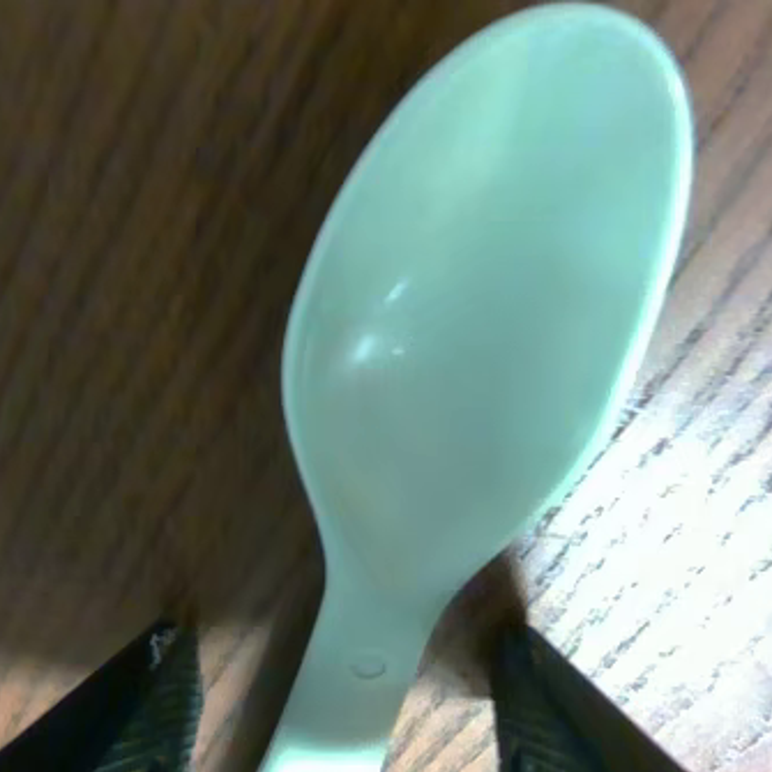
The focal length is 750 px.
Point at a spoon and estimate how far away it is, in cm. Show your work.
Pixel: (494, 256)
Endpoints: (283, 362), (577, 476)
Size in pixels = √((577 − 283)² + (476 − 362)²) = 315 px
Physical size ≈ 3.2 cm
Depth = focal length × physical size / size in pixels = 750 × 3.2 / 315 = 7.6 cm
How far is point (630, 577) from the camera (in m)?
0.091
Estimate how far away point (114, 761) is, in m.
0.066
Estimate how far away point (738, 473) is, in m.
0.085
